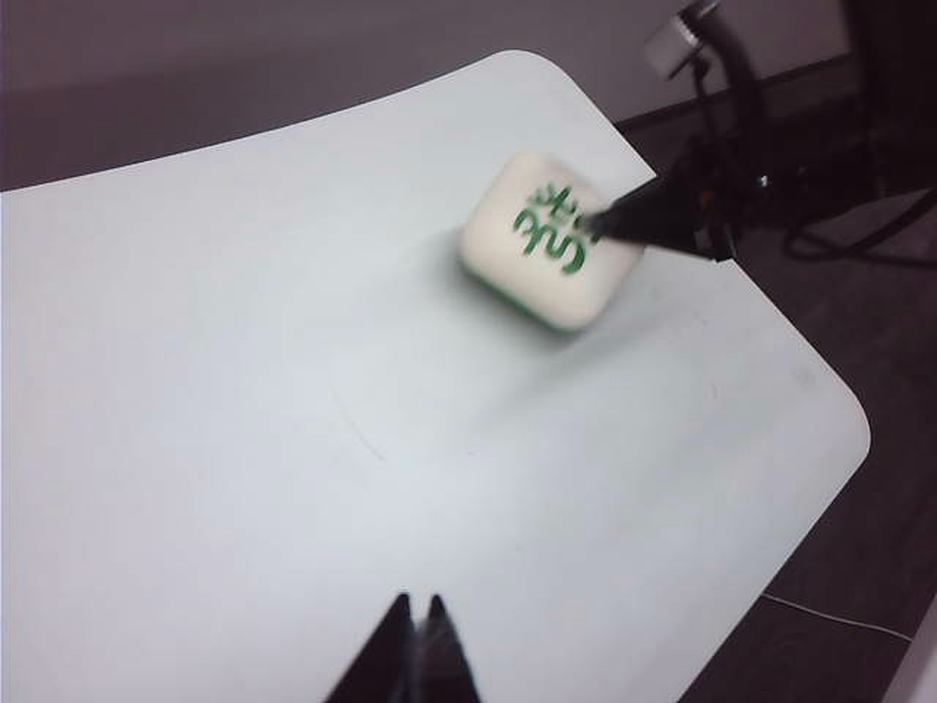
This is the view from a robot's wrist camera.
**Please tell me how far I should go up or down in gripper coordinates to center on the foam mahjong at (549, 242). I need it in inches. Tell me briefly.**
You'd move 2.1 in down.

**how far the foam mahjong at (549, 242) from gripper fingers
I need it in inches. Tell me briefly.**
Roughly 12.6 in.

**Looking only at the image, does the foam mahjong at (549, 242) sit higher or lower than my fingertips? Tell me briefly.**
In the image, the foam mahjong at (549, 242) appears higher than the fingertips.

